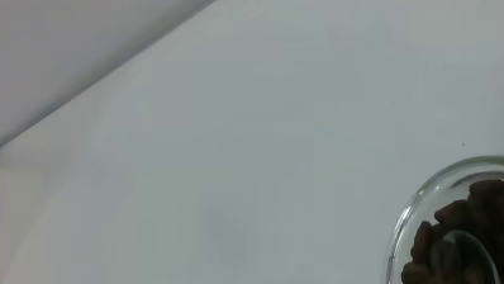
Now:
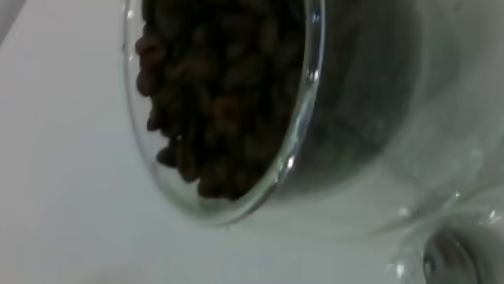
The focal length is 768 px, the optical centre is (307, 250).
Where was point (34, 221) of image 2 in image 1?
[181, 213]
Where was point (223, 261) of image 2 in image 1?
out of view
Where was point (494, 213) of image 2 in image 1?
out of view
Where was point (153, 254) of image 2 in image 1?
out of view
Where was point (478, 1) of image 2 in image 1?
out of view
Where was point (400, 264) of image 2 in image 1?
out of view
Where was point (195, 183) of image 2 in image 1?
out of view
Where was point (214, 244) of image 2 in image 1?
out of view
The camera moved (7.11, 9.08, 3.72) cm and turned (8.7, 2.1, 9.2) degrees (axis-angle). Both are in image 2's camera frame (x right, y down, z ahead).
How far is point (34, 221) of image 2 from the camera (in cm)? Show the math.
In image 1: (181, 213)
Lens distortion: small
With the camera's turn undone = (181, 213) rotated by (-8.7, -2.1, -9.2) degrees = (156, 353)
Disparity in y = 353 - 221 = 132 px
Pixels from centre = 353 - 250 = 103 px
Depth = (focal length · move down - pixels from centre · move ahead) / disparity = (768 · 9.08 - 103 · 3.72) / 132 = (6973.44 - 383.16) / 132 = 6590.28 / 132 = 49.9 cm
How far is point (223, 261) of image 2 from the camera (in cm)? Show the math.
In image 1: out of view, so can't triangulate
Estimated depth ≈ 32.6 cm
